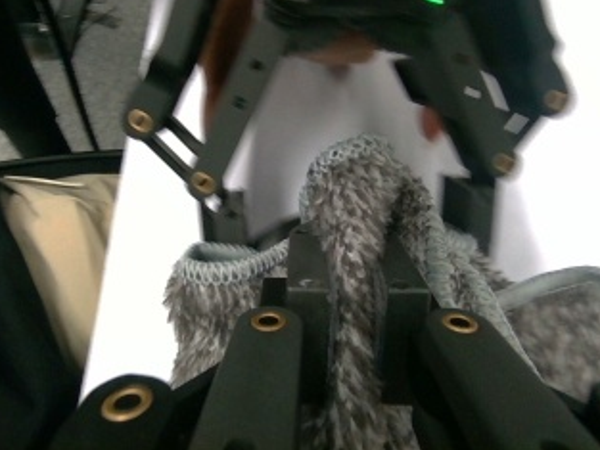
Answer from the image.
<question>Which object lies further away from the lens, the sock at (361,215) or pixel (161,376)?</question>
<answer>Pixel (161,376) is the farther one.</answer>
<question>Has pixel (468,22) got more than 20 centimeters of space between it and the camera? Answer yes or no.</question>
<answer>No</answer>
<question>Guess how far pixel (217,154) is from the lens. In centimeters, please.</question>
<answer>Around 11.2 centimeters.</answer>
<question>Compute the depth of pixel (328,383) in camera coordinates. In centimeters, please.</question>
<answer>About 7.5 centimeters.</answer>
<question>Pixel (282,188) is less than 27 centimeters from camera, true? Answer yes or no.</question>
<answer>Yes</answer>
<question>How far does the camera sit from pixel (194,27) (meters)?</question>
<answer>The depth is 0.103 meters.</answer>
